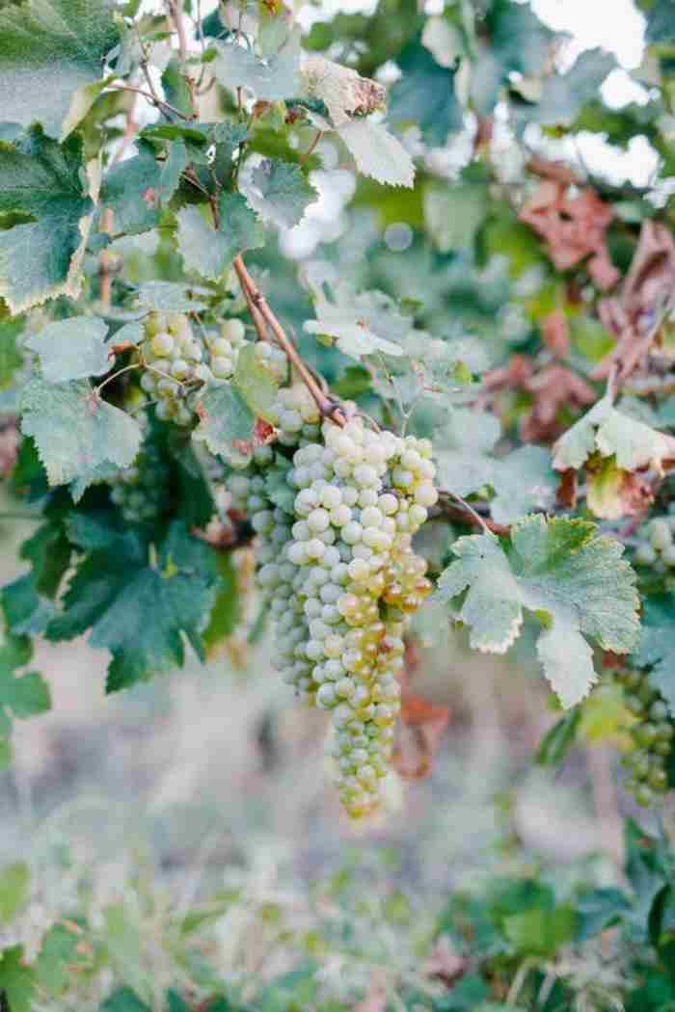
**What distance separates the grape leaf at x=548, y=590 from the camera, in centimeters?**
Looks like 74.8 centimeters.

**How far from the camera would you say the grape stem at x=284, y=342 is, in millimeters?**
Looks like 765 millimeters.

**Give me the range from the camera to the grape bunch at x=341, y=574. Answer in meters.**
The depth is 0.738 meters.

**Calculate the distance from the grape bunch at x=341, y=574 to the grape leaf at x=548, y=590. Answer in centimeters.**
I get 10.9 centimeters.

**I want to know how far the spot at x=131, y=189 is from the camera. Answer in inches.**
Somewhere near 29.4 inches.

